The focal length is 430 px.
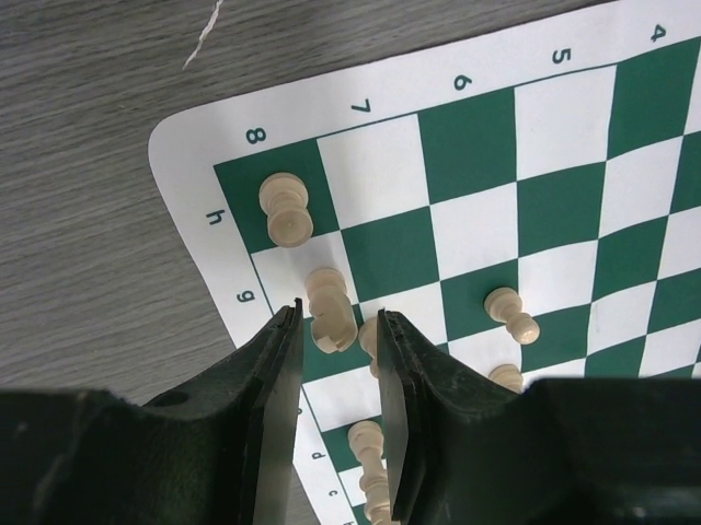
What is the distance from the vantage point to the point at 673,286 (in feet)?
0.713

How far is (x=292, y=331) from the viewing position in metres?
0.119

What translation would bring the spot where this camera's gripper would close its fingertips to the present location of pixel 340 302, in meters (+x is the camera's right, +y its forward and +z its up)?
(-0.001, 0.007, 0.005)

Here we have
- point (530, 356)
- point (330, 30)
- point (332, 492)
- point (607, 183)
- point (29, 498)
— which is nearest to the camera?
point (29, 498)

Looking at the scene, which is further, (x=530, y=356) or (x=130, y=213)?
(x=530, y=356)

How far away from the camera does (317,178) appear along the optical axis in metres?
0.157

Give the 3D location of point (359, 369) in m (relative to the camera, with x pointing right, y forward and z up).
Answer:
(0.004, 0.207, -0.050)

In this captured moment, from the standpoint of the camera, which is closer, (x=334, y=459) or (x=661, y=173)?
(x=661, y=173)

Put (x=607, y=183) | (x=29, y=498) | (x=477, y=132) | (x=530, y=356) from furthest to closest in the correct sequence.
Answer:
(x=530, y=356) > (x=607, y=183) > (x=477, y=132) > (x=29, y=498)

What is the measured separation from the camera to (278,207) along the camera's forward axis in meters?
0.135

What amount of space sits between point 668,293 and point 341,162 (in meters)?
0.187

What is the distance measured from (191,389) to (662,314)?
0.806ft

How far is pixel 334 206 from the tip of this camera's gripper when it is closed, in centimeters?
4.3

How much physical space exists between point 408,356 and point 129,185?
0.114 m

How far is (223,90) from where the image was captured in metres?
0.139

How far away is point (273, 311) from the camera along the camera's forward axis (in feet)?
0.599

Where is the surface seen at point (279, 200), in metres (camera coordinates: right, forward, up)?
(-0.023, 0.141, 0.021)

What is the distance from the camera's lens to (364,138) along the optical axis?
15.3cm

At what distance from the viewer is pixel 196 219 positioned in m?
0.156

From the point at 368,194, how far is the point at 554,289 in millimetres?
106

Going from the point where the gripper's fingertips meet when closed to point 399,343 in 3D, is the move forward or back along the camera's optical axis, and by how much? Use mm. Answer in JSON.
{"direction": "back", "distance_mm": 44}

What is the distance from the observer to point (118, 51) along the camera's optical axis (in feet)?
0.422

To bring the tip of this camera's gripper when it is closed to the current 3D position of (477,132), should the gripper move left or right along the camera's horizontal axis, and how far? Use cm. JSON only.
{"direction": "right", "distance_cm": 5.0}

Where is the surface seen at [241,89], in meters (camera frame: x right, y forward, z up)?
(-0.036, 0.140, 0.057)

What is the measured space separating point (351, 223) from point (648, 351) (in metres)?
0.194

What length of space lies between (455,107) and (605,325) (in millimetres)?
147

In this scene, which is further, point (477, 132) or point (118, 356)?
point (118, 356)
